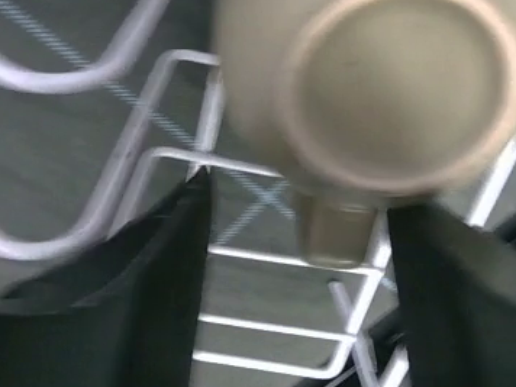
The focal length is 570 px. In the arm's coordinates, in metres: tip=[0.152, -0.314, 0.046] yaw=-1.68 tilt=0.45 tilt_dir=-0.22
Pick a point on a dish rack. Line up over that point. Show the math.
Dish rack: pixel (112, 205)
Where the gripper would land: (298, 180)
Error right in the image ≈ -0.062 m
Error up in the image ≈ -0.031 m
Image right, in the arm's axes = (cos(yaw), sin(yaw)) = (cos(-1.68), sin(-1.68)) = (-0.109, -0.994)
Image up, in the arm's axes = (-sin(yaw), cos(yaw)) = (0.994, -0.109)
Move = error right · image right + error up · image up = -0.062 · (-0.109, -0.994) + (-0.031) · (0.994, -0.109) = (-0.024, 0.065) m
Target = tip + move = (0.152, -0.314) + (-0.024, 0.065) = (0.128, -0.249) m
Length of the move = √((-0.024)² + 0.065²) = 0.069 m
Lined up before moving (within 0.02 m)? 0.069 ≥ 0.02, so no
